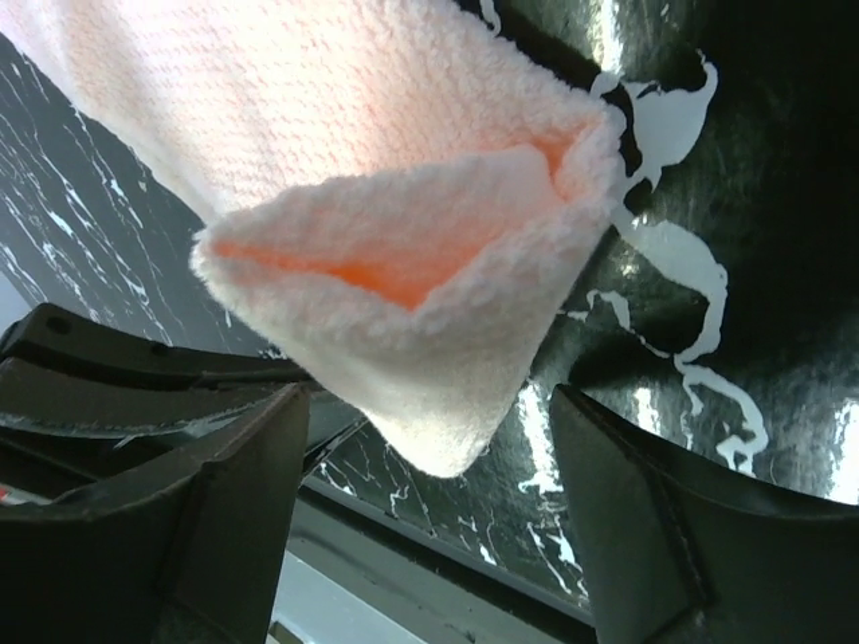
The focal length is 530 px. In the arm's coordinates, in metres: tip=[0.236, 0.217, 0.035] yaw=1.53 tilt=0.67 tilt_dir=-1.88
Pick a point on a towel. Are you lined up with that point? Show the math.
Towel: at (397, 184)
Going straight down, the gripper lands at: (479, 346)
Offset right in the image ≈ 0.003 m
Offset up in the image ≈ 0.069 m
Image right, in the arm's axes = (cos(yaw), sin(yaw)) = (cos(1.53), sin(1.53)) = (0.041, 0.999)
Image up, in the arm's axes = (-sin(yaw), cos(yaw)) = (-0.999, 0.041)
Move = offset right · image right + offset up · image up = 0.003 · (0.041, 0.999) + 0.069 · (-0.999, 0.041) = (-0.069, 0.006) m
Target = tip + move = (0.236, 0.217) + (-0.069, 0.006) = (0.167, 0.223) m
Distance to move = √((-0.069)² + 0.006²) = 0.069 m
Lined up (within 0.02 m)? 0.069 ≥ 0.02, so no
